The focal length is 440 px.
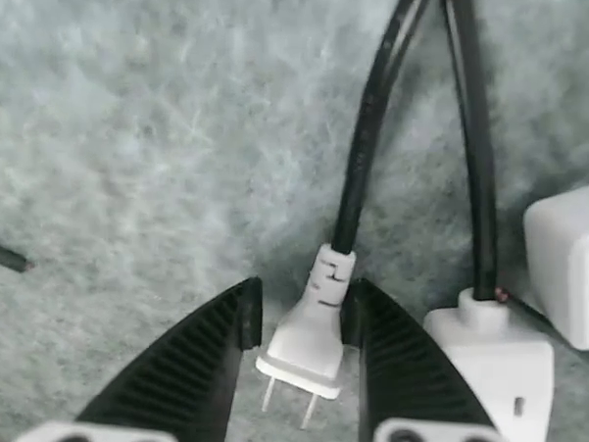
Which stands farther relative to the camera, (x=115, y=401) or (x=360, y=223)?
(x=360, y=223)

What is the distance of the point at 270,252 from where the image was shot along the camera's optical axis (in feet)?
0.38

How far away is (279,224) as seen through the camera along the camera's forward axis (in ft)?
0.37

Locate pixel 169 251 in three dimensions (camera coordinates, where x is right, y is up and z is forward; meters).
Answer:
(-0.033, -0.008, 0.118)

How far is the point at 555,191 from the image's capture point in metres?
0.10

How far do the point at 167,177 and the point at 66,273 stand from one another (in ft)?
0.14

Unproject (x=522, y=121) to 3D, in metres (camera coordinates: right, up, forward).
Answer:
(0.050, 0.022, 0.096)

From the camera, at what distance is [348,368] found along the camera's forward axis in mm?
134

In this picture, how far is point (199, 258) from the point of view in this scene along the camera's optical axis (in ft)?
0.39

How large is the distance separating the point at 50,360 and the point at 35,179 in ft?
0.21

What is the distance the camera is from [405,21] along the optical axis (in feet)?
0.27

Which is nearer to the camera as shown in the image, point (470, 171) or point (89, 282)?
point (470, 171)

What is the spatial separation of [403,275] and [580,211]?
4.3cm

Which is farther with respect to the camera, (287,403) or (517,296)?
(287,403)

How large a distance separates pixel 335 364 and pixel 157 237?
0.06 m

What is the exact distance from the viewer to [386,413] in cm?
8.2

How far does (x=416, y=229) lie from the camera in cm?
11.0

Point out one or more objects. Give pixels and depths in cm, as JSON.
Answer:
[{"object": "white two-prong plug", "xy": [310, 332], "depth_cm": 10.9}, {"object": "white outlet socket", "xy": [491, 364], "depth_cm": 10.6}]
